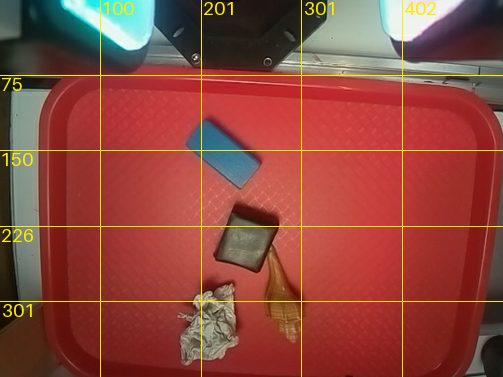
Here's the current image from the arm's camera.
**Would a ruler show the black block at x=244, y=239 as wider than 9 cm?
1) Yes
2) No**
2

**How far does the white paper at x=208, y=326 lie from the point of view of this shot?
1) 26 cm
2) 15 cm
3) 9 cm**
1

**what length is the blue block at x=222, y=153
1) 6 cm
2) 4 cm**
1

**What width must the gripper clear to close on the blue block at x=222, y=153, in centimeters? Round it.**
3 cm.

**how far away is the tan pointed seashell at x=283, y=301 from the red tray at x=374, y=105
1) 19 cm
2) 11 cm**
1

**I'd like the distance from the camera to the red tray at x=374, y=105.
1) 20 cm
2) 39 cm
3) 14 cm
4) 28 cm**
4

